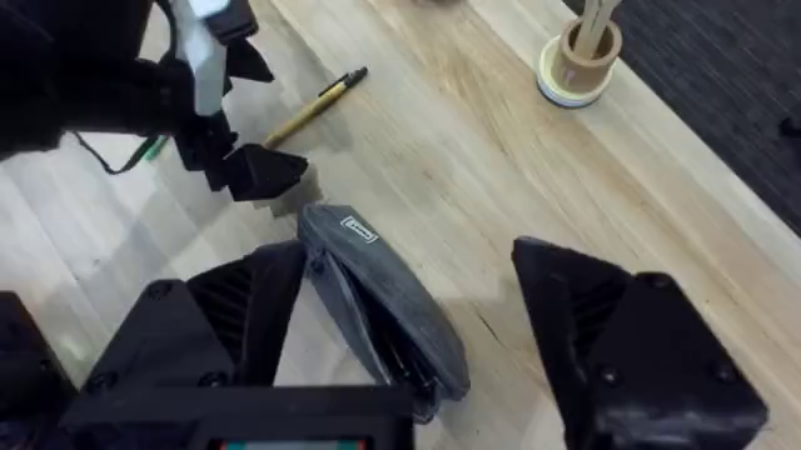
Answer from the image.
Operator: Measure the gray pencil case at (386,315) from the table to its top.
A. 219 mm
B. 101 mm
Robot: B
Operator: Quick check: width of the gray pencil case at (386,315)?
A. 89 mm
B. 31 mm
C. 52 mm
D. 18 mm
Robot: A
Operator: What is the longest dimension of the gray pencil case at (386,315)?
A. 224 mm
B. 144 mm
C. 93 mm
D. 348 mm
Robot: A
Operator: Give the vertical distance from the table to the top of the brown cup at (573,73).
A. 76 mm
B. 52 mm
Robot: A
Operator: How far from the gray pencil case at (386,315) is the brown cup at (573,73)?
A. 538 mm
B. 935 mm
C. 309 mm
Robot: C
